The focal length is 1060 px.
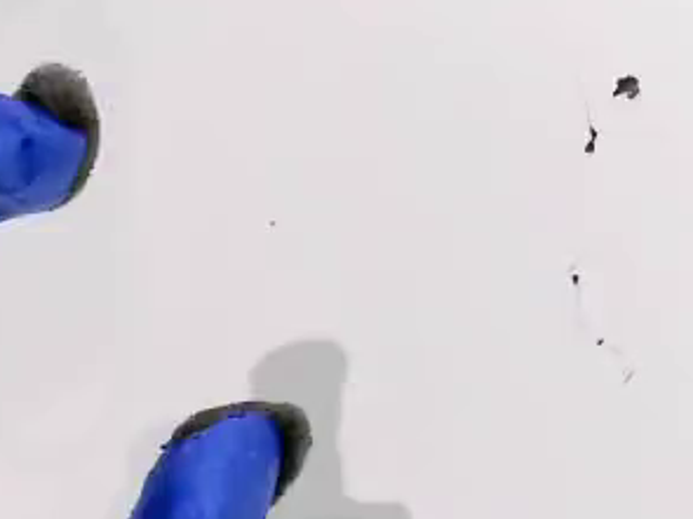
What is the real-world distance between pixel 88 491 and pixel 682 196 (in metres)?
0.11

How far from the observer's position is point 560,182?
0.14 m

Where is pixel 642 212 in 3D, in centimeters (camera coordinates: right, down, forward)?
(3.8, -0.6, 13.5)

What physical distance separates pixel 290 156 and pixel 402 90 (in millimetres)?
23

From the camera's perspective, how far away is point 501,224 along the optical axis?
14.7 cm

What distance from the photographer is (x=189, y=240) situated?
0.19 meters

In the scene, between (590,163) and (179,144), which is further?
(179,144)

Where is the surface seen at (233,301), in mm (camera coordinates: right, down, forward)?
(-19, 7, 175)

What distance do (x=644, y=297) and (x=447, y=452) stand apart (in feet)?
0.11

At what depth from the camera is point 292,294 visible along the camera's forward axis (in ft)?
0.55

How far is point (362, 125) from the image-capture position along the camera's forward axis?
16.9cm

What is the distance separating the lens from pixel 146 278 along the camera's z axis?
7.48 inches

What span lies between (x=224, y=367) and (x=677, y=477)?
0.08 meters

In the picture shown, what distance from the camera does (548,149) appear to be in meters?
0.15

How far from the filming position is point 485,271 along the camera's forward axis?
0.15 meters

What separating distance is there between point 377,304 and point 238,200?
39 mm

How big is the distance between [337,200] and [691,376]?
0.07m

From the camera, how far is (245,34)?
19.5 centimetres

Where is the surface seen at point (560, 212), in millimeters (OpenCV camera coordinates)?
(29, -6, 142)

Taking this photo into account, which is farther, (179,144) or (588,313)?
(179,144)
